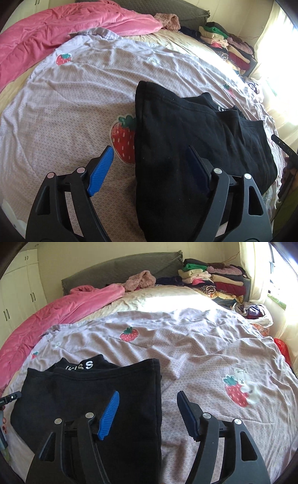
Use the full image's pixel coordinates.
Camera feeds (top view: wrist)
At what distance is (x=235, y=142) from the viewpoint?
16.4 cm

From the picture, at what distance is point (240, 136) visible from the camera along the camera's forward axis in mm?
173

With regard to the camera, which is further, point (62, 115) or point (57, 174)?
point (62, 115)

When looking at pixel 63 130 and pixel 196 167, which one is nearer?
pixel 196 167

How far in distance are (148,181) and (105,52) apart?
315 mm

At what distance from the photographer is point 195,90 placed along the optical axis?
0.260 m

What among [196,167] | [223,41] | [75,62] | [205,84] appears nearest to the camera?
[196,167]

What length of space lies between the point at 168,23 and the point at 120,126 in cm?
154.0

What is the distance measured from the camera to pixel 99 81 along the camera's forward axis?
0.655ft

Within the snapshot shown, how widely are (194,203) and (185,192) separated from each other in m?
0.017

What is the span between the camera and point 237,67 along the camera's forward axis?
4.041 feet

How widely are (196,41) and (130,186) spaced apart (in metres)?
1.513

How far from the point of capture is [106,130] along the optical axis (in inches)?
5.77

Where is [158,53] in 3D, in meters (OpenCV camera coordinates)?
(0.027, -0.194, 0.304)

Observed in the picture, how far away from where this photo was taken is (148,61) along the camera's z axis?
270 mm

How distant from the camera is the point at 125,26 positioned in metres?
0.470

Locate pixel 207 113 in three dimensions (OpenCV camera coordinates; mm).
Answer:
(108, -11, 189)
